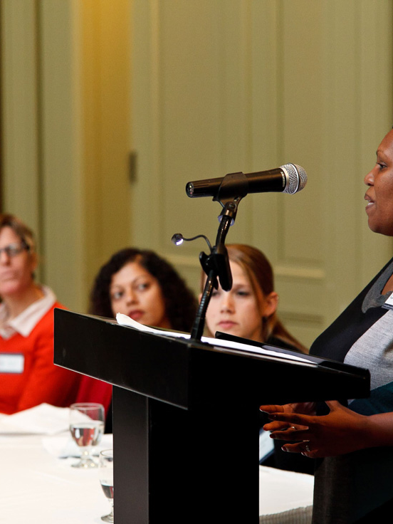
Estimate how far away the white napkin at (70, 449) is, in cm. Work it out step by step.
Opposite edges: (42, 445), (112, 445)
Physical span across the view ~ 14.2 cm
Span in pixels = 112 - 42 = 70 px
Focal length ~ 2710 px
Depth = focal length * physical span / span in pixels = 2710 * 14.2 / 70 = 549.7 cm
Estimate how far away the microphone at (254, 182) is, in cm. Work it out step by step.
Opposite edges: (185, 188), (307, 176)
Physical span across the view ~ 21.8 cm
Span in pixels = sqrt((307 - 185)**2 + (188 - 176)**2) = 123 px
Depth = focal length * physical span / span in pixels = 2710 * 21.8 / 123 = 480.3 cm
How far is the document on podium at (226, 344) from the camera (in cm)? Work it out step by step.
Opposite edges: (116, 317), (312, 364)
Physical span across the view ~ 35.7 cm
Span in pixels = sqrt((312 - 116)**2 + (364 - 317)**2) = 202 px
Depth = focal length * physical span / span in pixels = 2710 * 35.7 / 202 = 478.9 cm
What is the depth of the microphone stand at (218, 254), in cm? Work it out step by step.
Opposite edges: (230, 173), (199, 340)
Physical span across the view ~ 29.9 cm
Span in pixels = sqrt((230 - 199)**2 + (340 - 173)**2) = 170 px
Depth = focal length * physical span / span in pixels = 2710 * 29.9 / 170 = 476.6 cm
